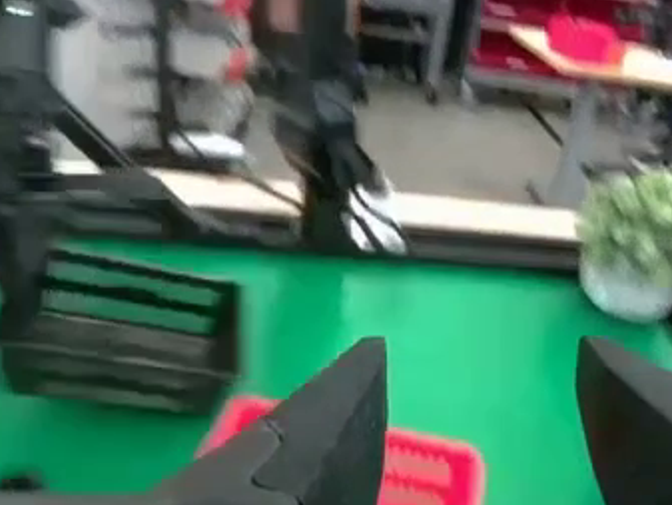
The spot at pixel (172, 256) lies at roughly 0.647 meters from the camera.
Between the spot at pixel (172, 104) and the spot at pixel (445, 400), the one lying at greater depth is the spot at pixel (172, 104).
The depth of the spot at pixel (517, 270) is 0.685 meters.
The camera is separated from the spot at pixel (435, 350) by 0.550 meters.
The spot at pixel (475, 260) sits 0.677 meters from the camera.
From where the picture was taken, the spot at pixel (10, 32) is about 0.399 meters away.
In the real scene, the spot at pixel (10, 32) and the spot at pixel (517, 270) are separated by 0.500 meters, point to point.
